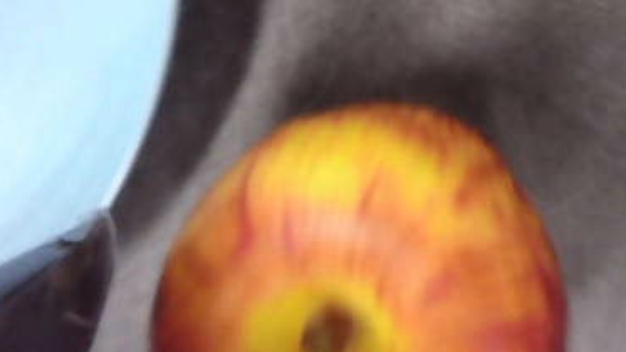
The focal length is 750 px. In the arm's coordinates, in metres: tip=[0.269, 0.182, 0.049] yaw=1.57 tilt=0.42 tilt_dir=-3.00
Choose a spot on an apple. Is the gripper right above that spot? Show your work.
Apple: at (358, 279)
Going straight down, the gripper lands at: (378, 237)
Gap right in the picture ~ -0.001 m
Gap up in the picture ~ -0.002 m
Picture right, in the arm's axes = (cos(yaw), sin(yaw)) = (cos(1.57), sin(1.57)) = (0.001, 1.000)
Picture up, in the arm's axes = (-sin(yaw), cos(yaw)) = (-1.000, 0.001)
Move = gap right * picture right + gap up * picture up = -0.001 * (0.001, 1.000) + (-0.002) * (-1.000, 0.001) = (0.002, -0.001) m
Target = tip + move = (0.269, 0.182) + (0.002, -0.001) = (0.271, 0.181) m
Distance to move = sqrt(0.002**2 + (-0.001)**2) = 0.002 m
Lined up (within 0.02 m)? 0.002 < 0.02, so yes
